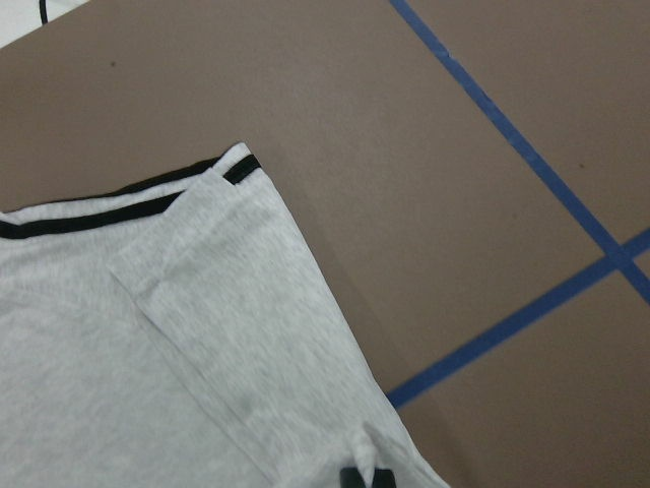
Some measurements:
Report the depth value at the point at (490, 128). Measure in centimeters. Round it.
31 centimeters

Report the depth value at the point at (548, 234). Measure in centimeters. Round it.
29 centimeters

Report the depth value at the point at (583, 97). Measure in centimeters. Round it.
31 centimeters

